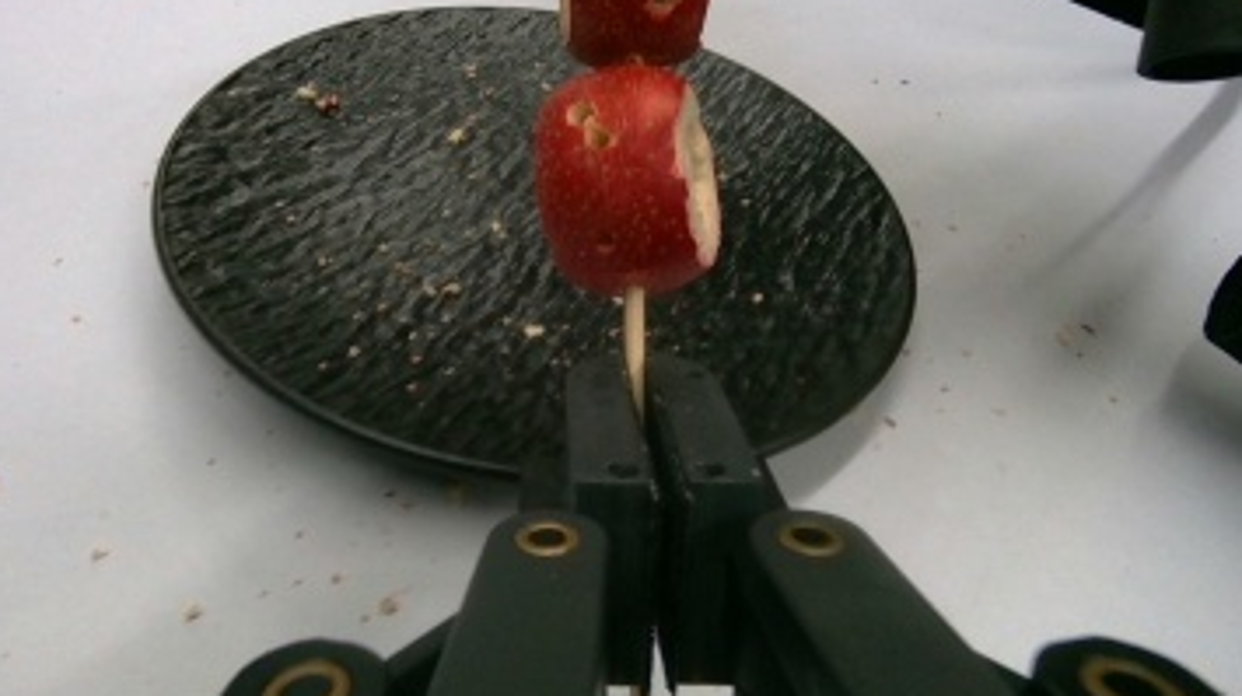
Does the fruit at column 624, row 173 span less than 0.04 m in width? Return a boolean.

True

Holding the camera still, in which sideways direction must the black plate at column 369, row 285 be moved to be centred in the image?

Right

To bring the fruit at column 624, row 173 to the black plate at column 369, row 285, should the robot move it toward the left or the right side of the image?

Left

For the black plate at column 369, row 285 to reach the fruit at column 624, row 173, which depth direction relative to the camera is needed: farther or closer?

Closer

